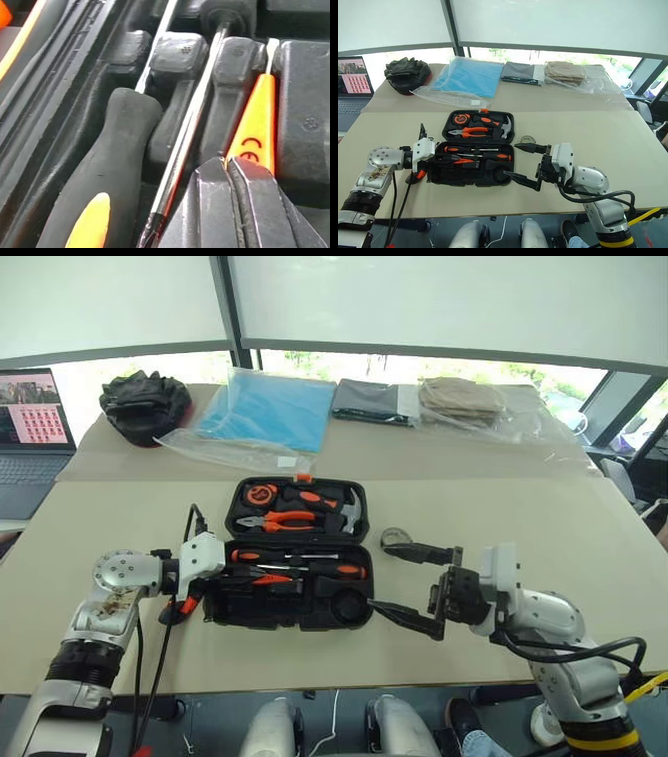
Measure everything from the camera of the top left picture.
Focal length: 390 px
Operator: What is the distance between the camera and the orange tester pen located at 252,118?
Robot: about 116 millimetres
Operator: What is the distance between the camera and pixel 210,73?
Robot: about 134 millimetres
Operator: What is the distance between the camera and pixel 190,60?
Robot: about 135 millimetres
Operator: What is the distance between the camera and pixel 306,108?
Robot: about 111 millimetres
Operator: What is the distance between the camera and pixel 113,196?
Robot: about 108 millimetres
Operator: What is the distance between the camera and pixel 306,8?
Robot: about 144 millimetres
